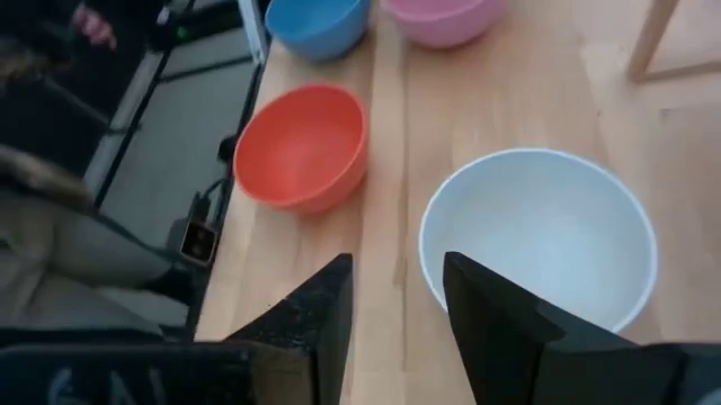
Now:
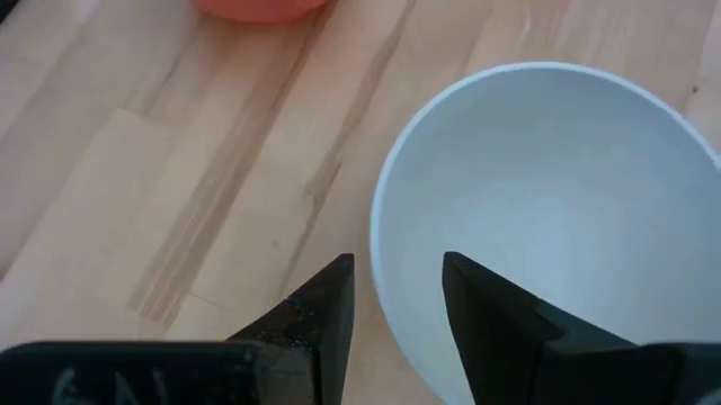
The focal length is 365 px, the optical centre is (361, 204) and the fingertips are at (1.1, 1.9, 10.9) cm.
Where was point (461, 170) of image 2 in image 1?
[473, 233]
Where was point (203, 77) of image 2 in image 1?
[314, 247]
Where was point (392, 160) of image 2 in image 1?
[422, 233]
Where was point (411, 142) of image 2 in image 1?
[432, 220]
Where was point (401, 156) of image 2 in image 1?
[428, 230]
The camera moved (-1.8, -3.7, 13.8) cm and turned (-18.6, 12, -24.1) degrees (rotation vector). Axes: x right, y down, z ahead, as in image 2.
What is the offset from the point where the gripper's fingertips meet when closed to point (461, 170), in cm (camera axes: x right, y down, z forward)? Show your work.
In image 1: (473, 233)
Lens distortion: small
With the camera's turn undone = (473, 233) rotated by (18.6, -12, 24.1) degrees = (399, 144)
Parallax in x = 399 - 461 = -62 px
Pixels from centre = 399 - 361 = 38 px
Depth = (focal length * move right - pixels from centre * move ahead) / parallax = (365 * (-1.8) - 38 * 13.8) / (-62) = (-657 - 524.4) / (-62) = -1181.4 / (-62) = 19.1 cm
Right of the camera = (x - centre x) * depth / focal length = (461 - 361) * 19.1 / 365 = 5.2 cm
Down from the camera = (y - centre y) * depth / focal length = (170 - 204) * 19.1 / 365 = -1.8 cm
Offset = (right, down, depth) - fingertips = (5.2, -1.8, 19.1) - (1.1, 1.9, 10.9) = (4.1, -3.7, 8.2) cm
Between the fingers? no
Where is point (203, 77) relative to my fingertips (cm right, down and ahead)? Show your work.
In image 1: (314, 247)
Lens distortion: small
With the camera's turn undone = (314, 247) rotated by (18.6, -12, 24.1) degrees = (244, 87)
Parallax in x = 244 - 203 = 41 px
Pixels from centre = 244 - 361 = -117 px
Depth = (focal length * move right - pixels from centre * move ahead) / parallax = (365 * (-1.8) - (-117) * 13.8) / 41 = (-657 - (-1614.6)) / 41 = 957.6 / 41 = 23.4 cm
Right of the camera = (x - centre x) * depth / focal length = (203 - 361) * 23.4 / 365 = -10.1 cm
Down from the camera = (y - centre y) * depth / focal length = (77 - 204) * 23.4 / 365 = -8.1 cm
Offset = (right, down, depth) - fingertips = (-10.1, -8.1, 23.4) - (1.1, 1.9, 10.9) = (-11.2, -10.0, 12.5) cm
Between the fingers? no
